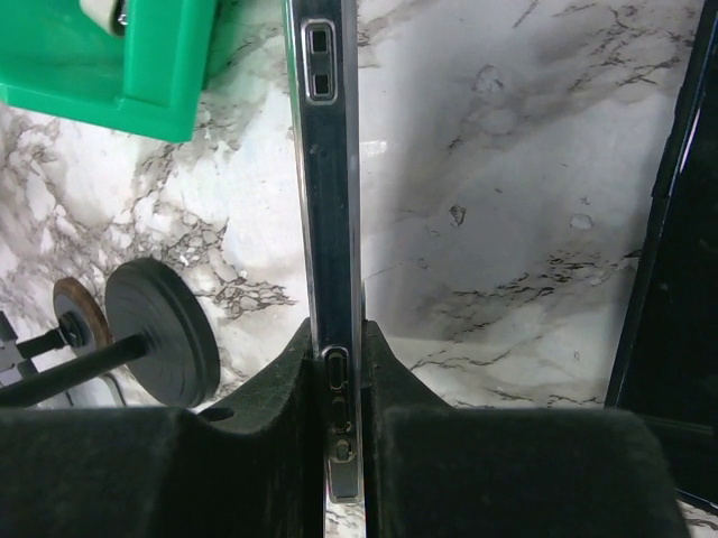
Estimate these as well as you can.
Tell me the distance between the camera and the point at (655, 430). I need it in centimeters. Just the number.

13.4

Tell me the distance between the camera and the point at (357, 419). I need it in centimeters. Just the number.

10.5

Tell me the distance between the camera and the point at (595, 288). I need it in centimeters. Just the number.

14.0

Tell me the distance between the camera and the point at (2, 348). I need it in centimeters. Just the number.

34.2

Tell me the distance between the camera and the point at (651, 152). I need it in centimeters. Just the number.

12.0

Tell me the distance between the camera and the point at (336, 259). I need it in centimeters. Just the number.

8.9

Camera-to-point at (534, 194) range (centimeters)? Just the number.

14.2

